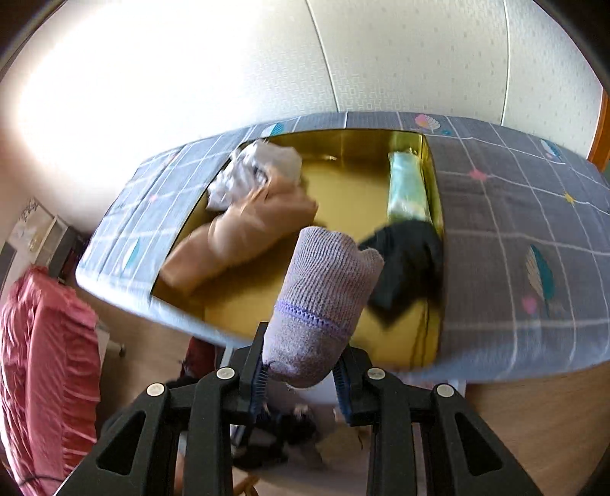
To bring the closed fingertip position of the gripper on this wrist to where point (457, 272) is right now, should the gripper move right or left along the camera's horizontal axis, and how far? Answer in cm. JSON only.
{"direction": "right", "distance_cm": 15.5}

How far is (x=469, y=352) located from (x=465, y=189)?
0.675ft

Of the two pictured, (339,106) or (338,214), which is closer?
(338,214)

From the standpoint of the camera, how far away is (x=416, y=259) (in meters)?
0.19

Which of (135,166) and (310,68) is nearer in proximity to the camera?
(310,68)

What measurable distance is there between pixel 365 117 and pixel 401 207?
0.973 ft

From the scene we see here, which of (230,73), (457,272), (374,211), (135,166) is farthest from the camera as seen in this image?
(135,166)

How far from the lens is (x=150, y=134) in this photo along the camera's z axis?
1.901ft

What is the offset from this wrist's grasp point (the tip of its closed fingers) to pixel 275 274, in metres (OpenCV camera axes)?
(-0.028, -0.026, 0.133)

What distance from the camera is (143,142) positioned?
611 mm

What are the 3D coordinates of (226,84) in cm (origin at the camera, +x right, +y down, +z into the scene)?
(-17.3, -43.0, 41.8)

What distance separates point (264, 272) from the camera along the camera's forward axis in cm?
26.7

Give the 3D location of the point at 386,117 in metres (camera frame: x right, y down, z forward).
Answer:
(0.174, -0.295, 0.381)

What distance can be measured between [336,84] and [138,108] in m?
0.60

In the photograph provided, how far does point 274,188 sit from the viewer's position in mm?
255

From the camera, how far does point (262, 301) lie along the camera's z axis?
9.92 inches

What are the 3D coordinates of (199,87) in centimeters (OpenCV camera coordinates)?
(-25.2, -44.9, 42.9)

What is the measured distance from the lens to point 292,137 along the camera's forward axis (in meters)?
0.32

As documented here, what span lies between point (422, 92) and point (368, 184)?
28.9 centimetres

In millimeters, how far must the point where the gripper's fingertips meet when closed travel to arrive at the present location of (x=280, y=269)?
139

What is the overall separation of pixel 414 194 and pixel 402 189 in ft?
0.05

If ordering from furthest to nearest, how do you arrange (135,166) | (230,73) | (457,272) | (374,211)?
(135,166) > (230,73) > (374,211) > (457,272)

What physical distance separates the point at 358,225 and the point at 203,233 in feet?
0.59

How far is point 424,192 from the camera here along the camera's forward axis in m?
0.23

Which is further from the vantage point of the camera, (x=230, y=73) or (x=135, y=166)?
(x=135, y=166)

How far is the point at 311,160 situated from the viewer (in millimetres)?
340
